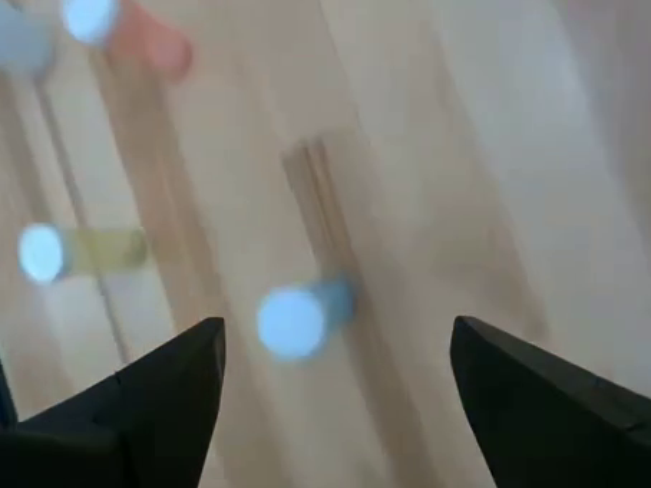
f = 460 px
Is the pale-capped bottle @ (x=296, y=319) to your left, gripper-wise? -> yes
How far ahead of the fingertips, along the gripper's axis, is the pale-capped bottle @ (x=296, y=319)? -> 49mm
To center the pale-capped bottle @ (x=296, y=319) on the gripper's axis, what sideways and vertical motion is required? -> 11mm to the left and 21mm down
